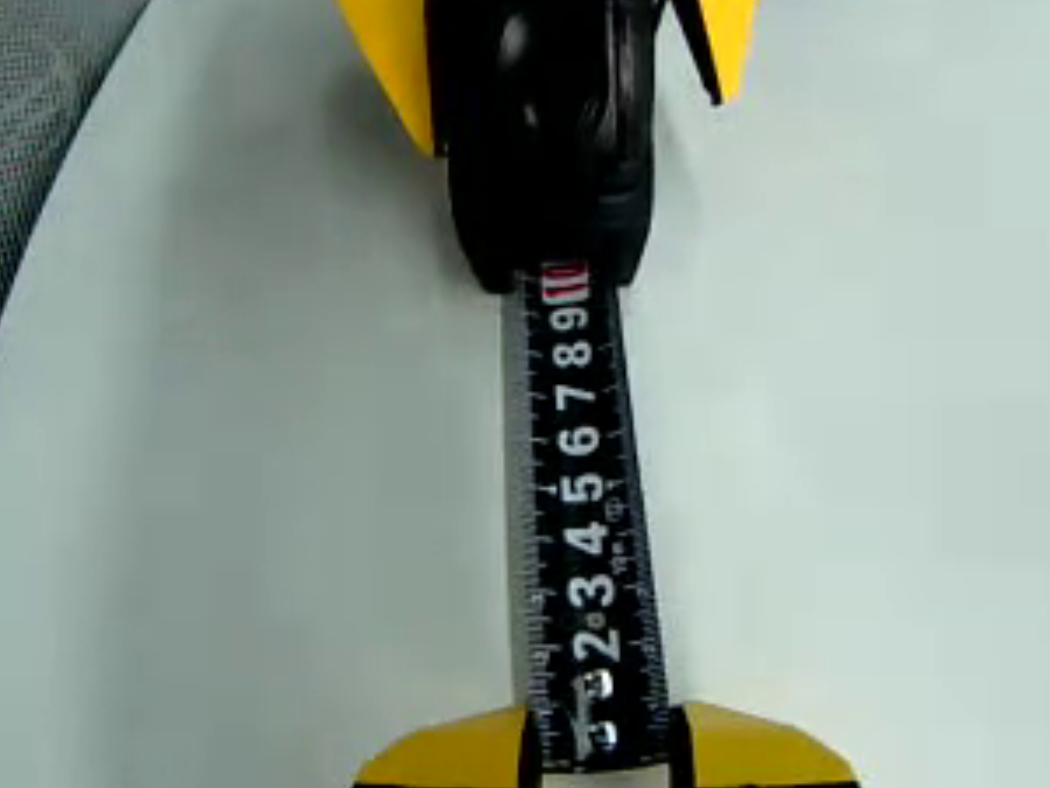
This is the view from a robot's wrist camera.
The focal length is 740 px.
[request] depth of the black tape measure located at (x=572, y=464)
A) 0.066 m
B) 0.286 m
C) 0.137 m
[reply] C
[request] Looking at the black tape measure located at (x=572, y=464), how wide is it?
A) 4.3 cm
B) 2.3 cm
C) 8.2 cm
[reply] B
